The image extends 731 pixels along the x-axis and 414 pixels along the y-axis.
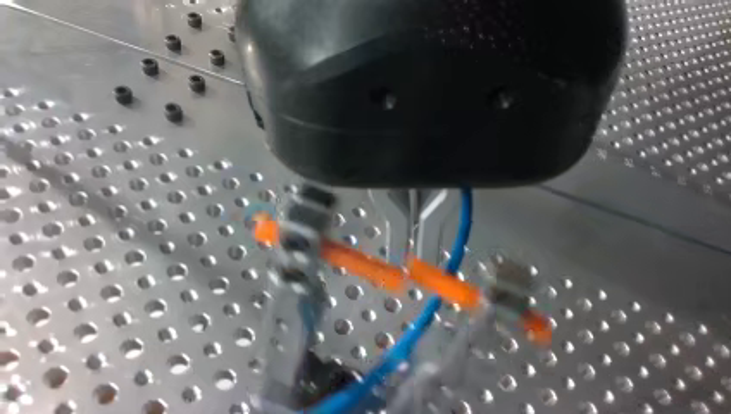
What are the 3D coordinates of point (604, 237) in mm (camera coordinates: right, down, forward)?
(143, 11, 322)

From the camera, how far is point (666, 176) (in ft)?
1.227

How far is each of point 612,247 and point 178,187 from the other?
25.3 centimetres

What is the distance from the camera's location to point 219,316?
0.234 m

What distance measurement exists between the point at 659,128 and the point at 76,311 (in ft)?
1.354

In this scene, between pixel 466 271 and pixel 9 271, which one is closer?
pixel 9 271

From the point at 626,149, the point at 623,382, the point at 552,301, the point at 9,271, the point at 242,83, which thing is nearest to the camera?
the point at 9,271

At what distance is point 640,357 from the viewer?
27.1cm

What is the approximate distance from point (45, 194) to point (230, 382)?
131 millimetres

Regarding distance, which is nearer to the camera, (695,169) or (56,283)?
(56,283)

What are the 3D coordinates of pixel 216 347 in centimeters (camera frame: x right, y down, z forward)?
(-6.6, 5.6, 22.6)

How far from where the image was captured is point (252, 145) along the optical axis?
11.97 inches

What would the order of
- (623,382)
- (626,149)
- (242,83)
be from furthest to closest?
(626,149) > (242,83) > (623,382)

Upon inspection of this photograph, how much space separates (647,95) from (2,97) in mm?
456

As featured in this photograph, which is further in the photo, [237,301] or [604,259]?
[604,259]

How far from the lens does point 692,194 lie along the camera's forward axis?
0.368m

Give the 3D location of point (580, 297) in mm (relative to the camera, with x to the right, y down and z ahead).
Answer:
(115, 43, 288)

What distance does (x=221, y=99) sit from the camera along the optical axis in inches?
12.70

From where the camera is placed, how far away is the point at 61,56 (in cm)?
31.5

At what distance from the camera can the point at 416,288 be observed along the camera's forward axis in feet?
0.874

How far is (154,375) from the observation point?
8.36 inches

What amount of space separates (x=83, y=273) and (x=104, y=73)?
0.462 ft

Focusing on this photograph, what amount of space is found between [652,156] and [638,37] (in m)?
0.178
